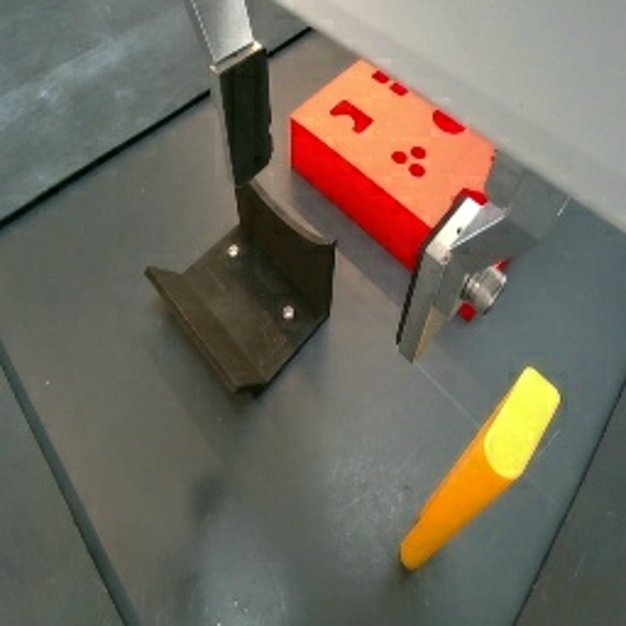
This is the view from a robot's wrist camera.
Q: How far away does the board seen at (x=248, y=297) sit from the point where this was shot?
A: I'd say 13.6 inches.
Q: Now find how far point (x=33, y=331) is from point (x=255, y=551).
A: roughly 9.7 inches
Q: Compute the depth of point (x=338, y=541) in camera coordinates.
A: 10.5 inches from the camera.
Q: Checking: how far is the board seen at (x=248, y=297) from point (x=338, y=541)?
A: About 6.7 inches, straight-line.
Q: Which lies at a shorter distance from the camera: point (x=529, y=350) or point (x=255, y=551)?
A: Point (x=255, y=551) is nearer the lens.
